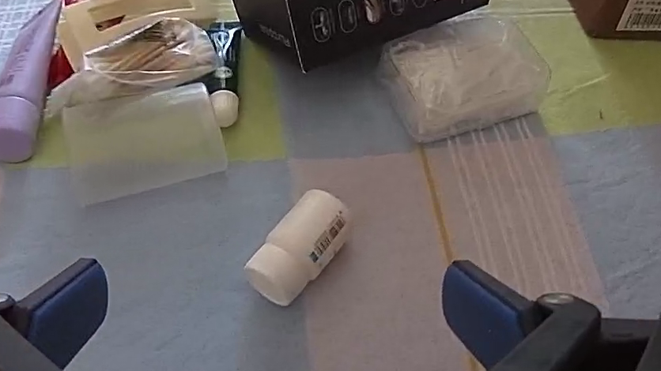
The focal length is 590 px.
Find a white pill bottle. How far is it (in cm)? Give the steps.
Pixel: (307, 240)
Opposite edges: (259, 292), (340, 201)
Apparent size = sqrt((340 - 259)**2 + (292 - 201)**2) = 122 px
Real size ~ 5.0 cm
Depth = focal length * real size / apparent size = 590 * 5.0 / 122 = 24.2 cm
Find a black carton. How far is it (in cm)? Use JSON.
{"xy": [324, 1], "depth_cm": 27.4}
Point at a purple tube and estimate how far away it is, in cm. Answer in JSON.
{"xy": [12, 122], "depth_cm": 27.0}
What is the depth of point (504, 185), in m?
0.28
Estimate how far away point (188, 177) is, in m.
0.27
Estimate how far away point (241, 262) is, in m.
0.26
